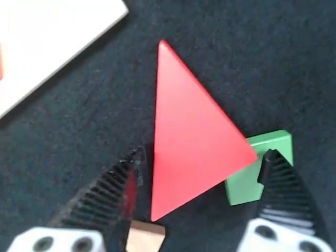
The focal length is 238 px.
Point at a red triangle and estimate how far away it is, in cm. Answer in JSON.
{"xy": [189, 142], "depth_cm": 11.5}
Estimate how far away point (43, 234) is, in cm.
7.4
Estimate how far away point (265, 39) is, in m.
0.107
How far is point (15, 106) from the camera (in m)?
0.110
